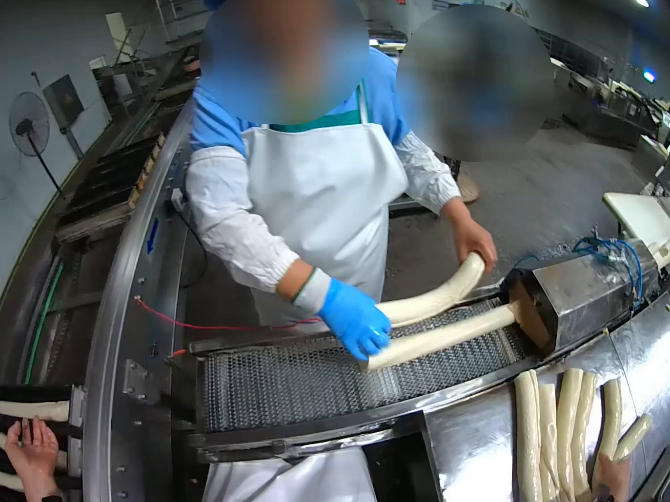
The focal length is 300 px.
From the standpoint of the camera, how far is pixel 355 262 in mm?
656

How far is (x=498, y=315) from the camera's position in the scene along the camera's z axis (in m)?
0.566

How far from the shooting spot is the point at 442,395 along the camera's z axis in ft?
1.610

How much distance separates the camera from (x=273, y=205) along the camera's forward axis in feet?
1.660

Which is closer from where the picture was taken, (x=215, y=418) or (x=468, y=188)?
(x=215, y=418)

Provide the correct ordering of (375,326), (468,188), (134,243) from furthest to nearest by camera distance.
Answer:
(468,188) → (134,243) → (375,326)

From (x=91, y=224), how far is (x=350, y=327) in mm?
868

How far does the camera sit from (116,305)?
0.567 meters

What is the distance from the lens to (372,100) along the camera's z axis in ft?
1.615

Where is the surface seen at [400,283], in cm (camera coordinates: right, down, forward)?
(35.5, 17.4, 160.0)

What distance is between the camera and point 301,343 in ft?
1.884

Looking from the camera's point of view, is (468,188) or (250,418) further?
(468,188)

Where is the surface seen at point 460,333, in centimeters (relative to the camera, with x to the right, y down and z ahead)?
(26.1, 16.2, 56.1)

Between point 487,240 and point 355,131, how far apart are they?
1.115 ft

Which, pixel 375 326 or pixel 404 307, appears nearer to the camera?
pixel 375 326

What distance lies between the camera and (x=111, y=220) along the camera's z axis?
725mm

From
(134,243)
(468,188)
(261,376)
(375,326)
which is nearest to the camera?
(375,326)

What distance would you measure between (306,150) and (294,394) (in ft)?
1.380

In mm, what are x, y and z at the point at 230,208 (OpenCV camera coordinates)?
(-157, -67, 436)

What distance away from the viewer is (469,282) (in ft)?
1.807

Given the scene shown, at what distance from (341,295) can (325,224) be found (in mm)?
148

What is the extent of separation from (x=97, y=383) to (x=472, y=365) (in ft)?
2.572

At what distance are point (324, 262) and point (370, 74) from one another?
376 mm
